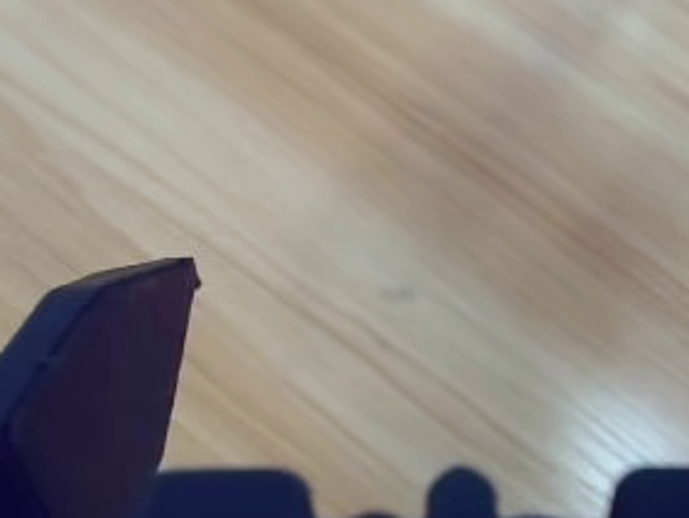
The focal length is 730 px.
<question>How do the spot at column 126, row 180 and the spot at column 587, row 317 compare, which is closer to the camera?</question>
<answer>spot at column 587, row 317</answer>
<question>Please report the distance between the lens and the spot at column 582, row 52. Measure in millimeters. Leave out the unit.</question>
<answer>270</answer>
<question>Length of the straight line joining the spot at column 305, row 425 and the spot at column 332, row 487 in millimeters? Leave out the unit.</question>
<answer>25</answer>
